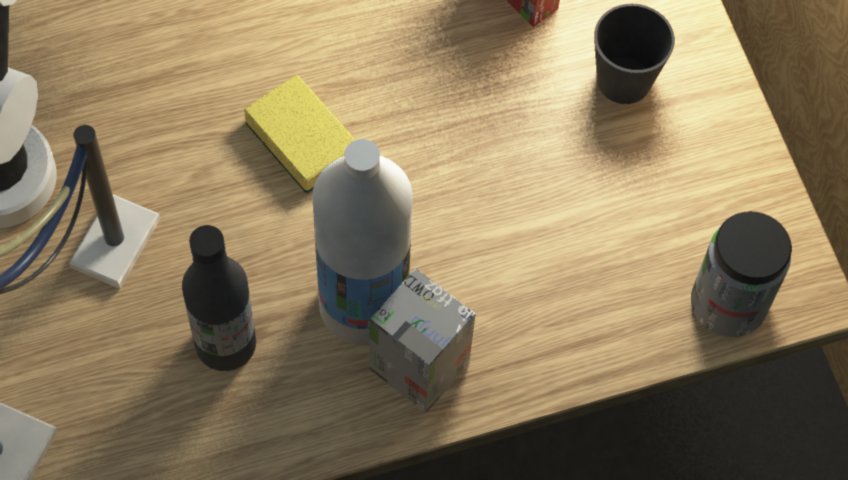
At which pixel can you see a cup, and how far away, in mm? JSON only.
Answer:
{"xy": [631, 50], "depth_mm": 1941}

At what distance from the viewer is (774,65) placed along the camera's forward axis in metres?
2.472

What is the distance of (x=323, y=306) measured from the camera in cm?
177.6

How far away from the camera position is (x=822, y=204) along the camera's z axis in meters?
2.436

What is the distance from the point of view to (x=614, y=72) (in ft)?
6.115

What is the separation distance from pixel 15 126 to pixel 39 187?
114 millimetres

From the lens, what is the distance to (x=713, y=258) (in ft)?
5.658

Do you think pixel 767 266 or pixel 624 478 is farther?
pixel 624 478

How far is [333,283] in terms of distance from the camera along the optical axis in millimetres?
1697

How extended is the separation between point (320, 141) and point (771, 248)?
0.468 meters

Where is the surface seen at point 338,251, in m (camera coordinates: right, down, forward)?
(-0.075, 0.010, 1.626)

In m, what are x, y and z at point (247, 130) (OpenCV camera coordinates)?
(-0.182, -0.113, 1.907)

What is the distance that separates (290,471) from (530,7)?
55.7 centimetres

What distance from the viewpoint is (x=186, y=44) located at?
1.950 m

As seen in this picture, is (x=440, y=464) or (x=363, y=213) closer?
(x=363, y=213)

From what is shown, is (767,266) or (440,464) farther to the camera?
(440,464)

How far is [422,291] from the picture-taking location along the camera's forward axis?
66.75 inches

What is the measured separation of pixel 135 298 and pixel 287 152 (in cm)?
21.1
